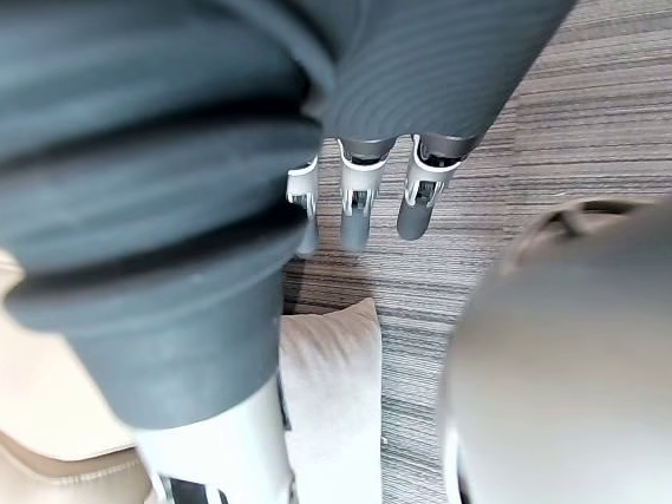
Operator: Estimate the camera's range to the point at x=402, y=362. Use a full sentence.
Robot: From the lens, the point at x=402, y=362 is about 59.0 centimeters away.
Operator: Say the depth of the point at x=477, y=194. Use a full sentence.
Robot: The depth of the point at x=477, y=194 is 58.3 centimeters.
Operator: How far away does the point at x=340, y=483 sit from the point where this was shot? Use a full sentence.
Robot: The estimated depth of the point at x=340, y=483 from the camera is 50.5 centimeters.
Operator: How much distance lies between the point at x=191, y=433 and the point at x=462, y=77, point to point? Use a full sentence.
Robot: Measured in 3D, the distance from the point at x=191, y=433 to the point at x=462, y=77 is 8.7 centimeters.
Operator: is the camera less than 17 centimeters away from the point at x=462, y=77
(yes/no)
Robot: Yes
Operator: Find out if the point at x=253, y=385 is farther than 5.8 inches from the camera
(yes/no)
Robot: No
